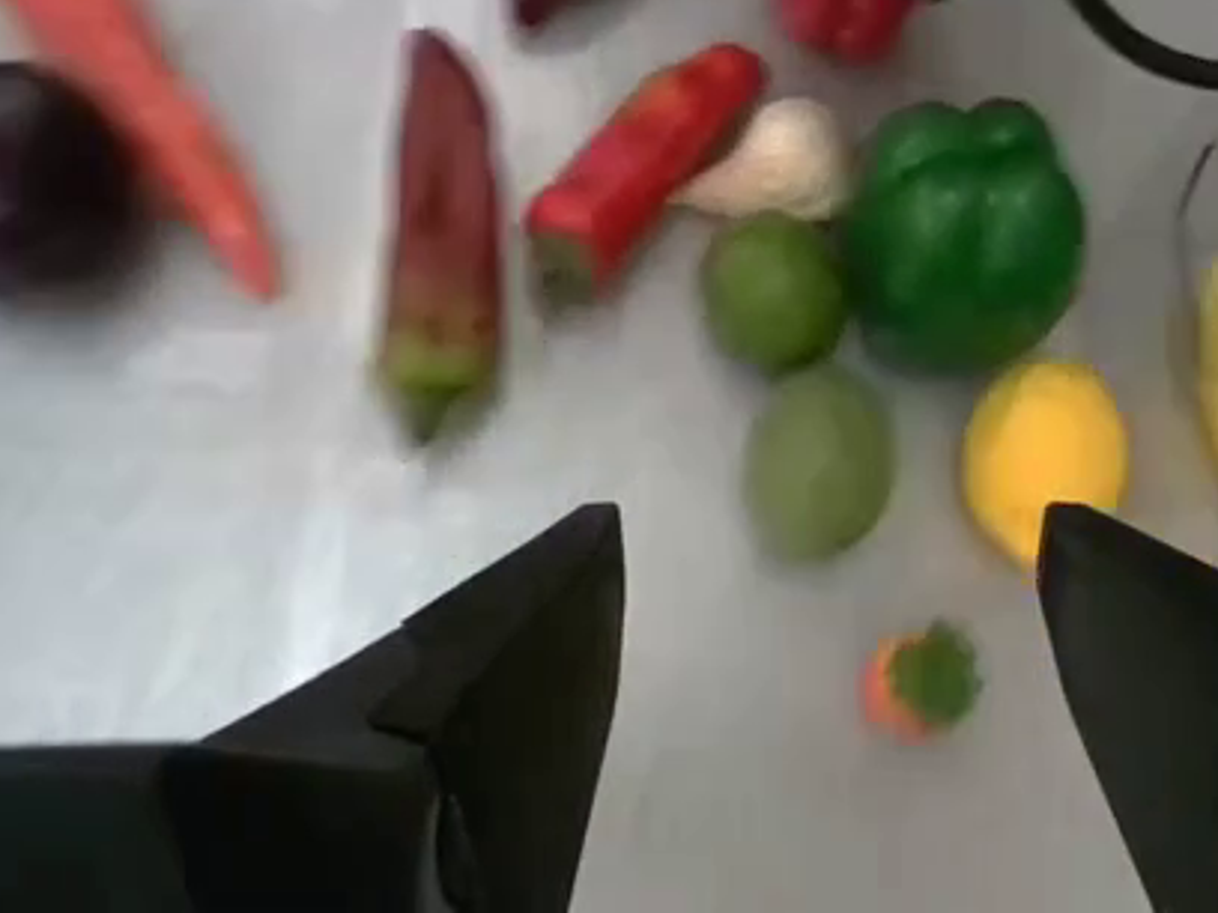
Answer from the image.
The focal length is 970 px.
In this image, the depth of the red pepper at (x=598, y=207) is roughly 30cm.
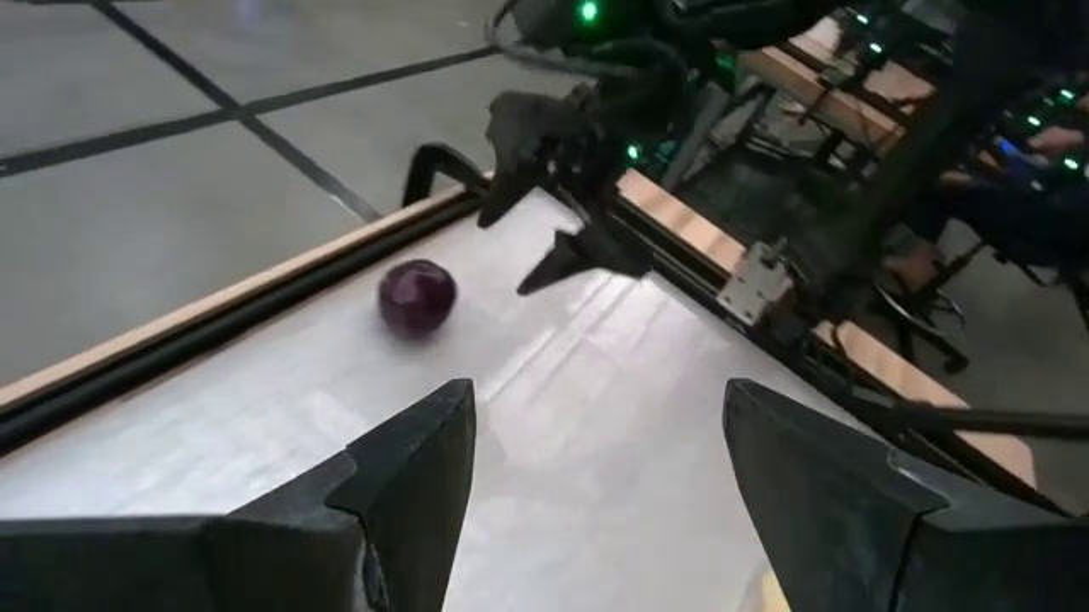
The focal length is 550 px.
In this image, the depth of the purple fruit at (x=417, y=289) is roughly 46cm.
